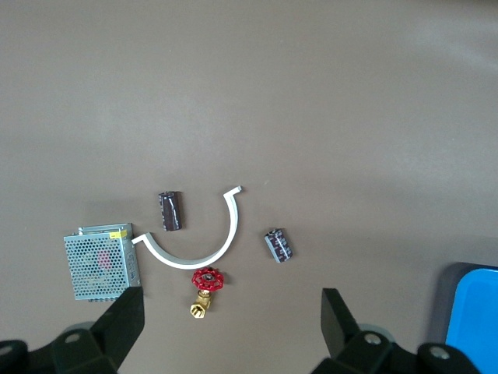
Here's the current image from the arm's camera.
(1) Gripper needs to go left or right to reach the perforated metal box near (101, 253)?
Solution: Left.
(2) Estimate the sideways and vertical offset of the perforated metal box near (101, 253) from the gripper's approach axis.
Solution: Left by 232 millimeters; down by 68 millimeters.
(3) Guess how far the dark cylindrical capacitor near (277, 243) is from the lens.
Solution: Around 466 millimeters.
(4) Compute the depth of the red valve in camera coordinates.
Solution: Around 475 millimeters.
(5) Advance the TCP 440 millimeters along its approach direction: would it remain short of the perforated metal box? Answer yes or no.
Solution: No.
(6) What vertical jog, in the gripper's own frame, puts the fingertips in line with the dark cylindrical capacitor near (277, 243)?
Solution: Down by 46 millimeters.
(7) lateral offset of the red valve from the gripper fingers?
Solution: Left by 59 millimeters.
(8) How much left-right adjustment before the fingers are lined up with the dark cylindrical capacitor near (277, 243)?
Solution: Right by 50 millimeters.
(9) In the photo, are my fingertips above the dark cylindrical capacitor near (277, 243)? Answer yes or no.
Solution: No.
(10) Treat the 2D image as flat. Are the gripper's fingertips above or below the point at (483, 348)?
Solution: Above.
